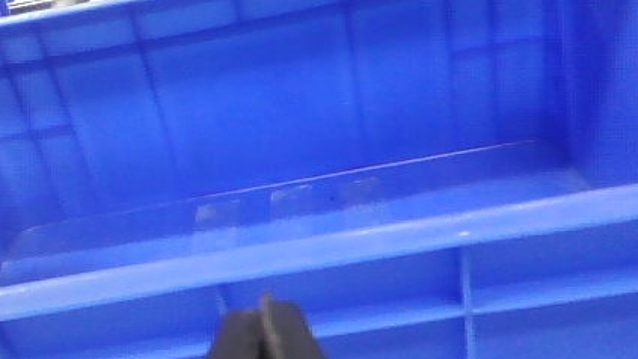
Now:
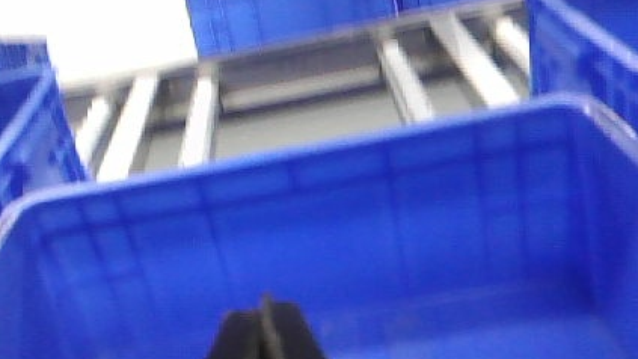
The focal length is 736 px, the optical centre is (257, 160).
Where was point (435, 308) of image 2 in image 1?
[396, 168]
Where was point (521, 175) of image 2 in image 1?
[493, 7]
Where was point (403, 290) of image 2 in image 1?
[362, 149]
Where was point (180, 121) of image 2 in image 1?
hidden
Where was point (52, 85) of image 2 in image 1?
out of view
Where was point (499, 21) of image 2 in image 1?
out of view
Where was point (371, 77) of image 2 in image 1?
out of view
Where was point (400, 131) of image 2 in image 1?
out of view
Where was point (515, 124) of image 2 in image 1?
out of view
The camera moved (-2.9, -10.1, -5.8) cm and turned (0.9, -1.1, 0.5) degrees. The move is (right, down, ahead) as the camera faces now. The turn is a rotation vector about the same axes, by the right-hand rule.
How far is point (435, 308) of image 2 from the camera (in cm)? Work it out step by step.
Match in image 1: (396, 168)
Lens distortion: small
With the camera's turn undone = (396, 168) rotated by (-0.9, 1.1, -0.5) degrees = (411, 178)
Parallax in y = 178 − 308 = -130 px
Pixels from centre = 178 − 160 = 18 px
Depth = (focal length × move down − pixels from centre × move ahead) ÷ parallax = (736 × (-10.1) − 18 × (-5.8)) ÷ (-130) = (-7433.6 − (-104.4)) ÷ (-130) = -7329.2 ÷ (-130) = 56.4 cm
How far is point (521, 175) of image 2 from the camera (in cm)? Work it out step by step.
Match in image 1: (493, 7)
Lens distortion: small
With the camera's turn undone = (493, 7) rotated by (-0.9, 1.1, -0.5) degrees = (507, 16)
Parallax in y = 16 − 175 = -159 px
Pixels from centre = 16 − 160 = -144 px
Depth = (focal length × move down − pixels from centre × move ahead) ÷ parallax = (736 × (-10.1) − (-144) × (-5.8)) ÷ (-159) = (-7433.6 − 835.2) ÷ (-159) = -8268.8 ÷ (-159) = 52.0 cm
